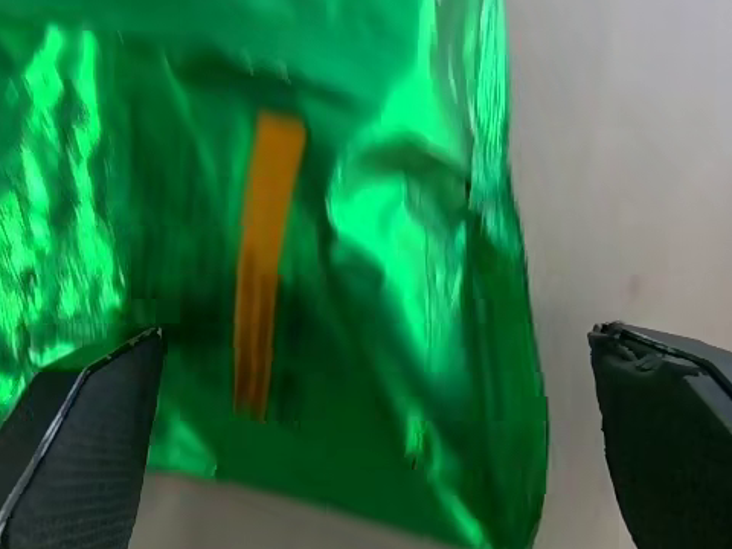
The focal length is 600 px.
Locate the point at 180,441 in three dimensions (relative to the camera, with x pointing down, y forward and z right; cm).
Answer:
(2.9, 10.1, -3.2)

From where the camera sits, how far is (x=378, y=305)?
3.61 inches

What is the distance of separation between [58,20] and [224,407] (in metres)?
0.07

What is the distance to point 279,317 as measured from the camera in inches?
3.73

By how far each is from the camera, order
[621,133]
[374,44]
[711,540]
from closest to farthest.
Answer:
1. [711,540]
2. [374,44]
3. [621,133]

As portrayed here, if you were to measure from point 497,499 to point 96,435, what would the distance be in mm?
60

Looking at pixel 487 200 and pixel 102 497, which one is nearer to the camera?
pixel 102 497

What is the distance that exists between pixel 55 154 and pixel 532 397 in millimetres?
88

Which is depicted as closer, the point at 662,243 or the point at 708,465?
the point at 708,465

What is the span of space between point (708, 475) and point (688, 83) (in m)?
0.10

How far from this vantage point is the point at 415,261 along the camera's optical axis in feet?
0.31

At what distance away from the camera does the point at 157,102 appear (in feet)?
0.31

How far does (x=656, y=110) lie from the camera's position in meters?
0.14

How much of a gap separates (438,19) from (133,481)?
0.09 meters

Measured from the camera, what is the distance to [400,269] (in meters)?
0.09

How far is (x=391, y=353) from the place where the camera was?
0.09 meters

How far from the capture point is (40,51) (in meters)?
0.09

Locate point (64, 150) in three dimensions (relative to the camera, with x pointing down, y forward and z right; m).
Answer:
(-0.021, 0.096, -0.050)

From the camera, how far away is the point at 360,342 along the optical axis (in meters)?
0.09

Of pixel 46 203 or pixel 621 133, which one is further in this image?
pixel 621 133

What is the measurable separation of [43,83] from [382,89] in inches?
2.16

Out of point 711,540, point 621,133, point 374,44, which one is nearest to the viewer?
point 711,540

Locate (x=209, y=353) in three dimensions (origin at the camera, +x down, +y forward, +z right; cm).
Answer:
(1.3, 9.7, -2.6)
